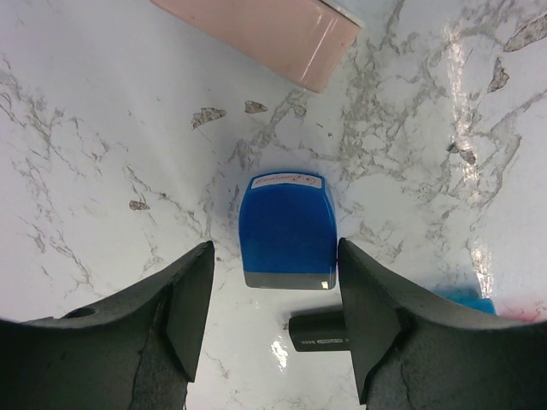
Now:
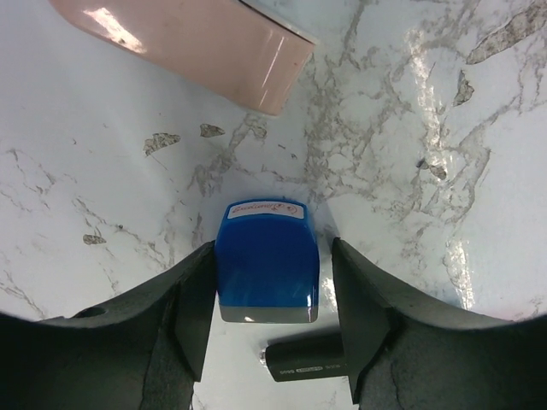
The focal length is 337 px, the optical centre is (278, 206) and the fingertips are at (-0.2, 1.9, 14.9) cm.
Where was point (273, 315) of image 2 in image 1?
[292, 282]
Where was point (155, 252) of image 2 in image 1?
[194, 220]
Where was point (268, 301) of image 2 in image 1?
[288, 268]
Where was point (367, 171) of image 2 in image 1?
[399, 152]
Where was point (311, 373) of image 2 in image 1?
[331, 345]
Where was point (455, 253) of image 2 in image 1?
[478, 237]
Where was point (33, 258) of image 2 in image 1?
[83, 220]
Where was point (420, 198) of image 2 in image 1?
[448, 181]
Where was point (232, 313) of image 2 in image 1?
[255, 279]
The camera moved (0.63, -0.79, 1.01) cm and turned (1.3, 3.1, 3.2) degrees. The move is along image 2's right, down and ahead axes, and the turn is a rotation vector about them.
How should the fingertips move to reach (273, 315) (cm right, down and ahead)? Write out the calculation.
Match in image 1: (292, 282)
Lens distortion: small
Without the rotation = (292, 282) rotated by (-1.3, -3.1, -3.2) degrees = (278, 290)
Disparity in y = 290 − 315 = -25 px
Pixels from centre = 290 − 206 = 84 px
Depth = (focal length × move down − pixels from centre × move ahead) / disparity = (337 × (-0.79) − 84 × 1.01) / (-25) = (-266.23 − 84.84) / (-25) = -351.07 / (-25) = 14.0 cm
Right of the camera = (x − centre x) × depth / focal length = (273 − 278) × 14.0 / 337 = -0.2 cm
Down from the camera = (y − centre y) × depth / focal length = (315 − 206) × 14.0 / 337 = 4.5 cm
From the fingertips = (right, down, depth) − fingertips = (-0.2, 4.5, 14.0) − (-0.2, 1.9, 14.9) = (0.0, 2.6, -0.9) cm
Would the fingertips close on that exact spot? maybe
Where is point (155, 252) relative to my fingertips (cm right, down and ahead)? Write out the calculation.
Match in image 1: (194, 220)
Lens distortion: small
Without the rotation = (194, 220) rotated by (-1.3, -3.1, -3.2) degrees = (175, 233)
Disparity in x = 175 − 155 = 20 px
Pixels from centre = 175 − 278 = -103 px
Depth = (focal length × move right − pixels from centre × move ahead) / disparity = (337 × 0.63 − (-103) × 1.01) / 20 = (212.31 − (-104.03)) / 20 = 316.34 / 20 = 15.8 cm
Right of the camera = (x − centre x) × depth / focal length = (155 − 278) × 15.8 / 337 = -5.8 cm
Down from the camera = (y − centre y) × depth / focal length = (252 − 206) × 15.8 / 337 = 2.2 cm
From the fingertips = (right, down, depth) − fingertips = (-5.8, 2.2, 15.8) − (-0.2, 1.9, 14.9) = (-5.6, 0.3, 0.9) cm
Would the fingertips close on that exact spot? no
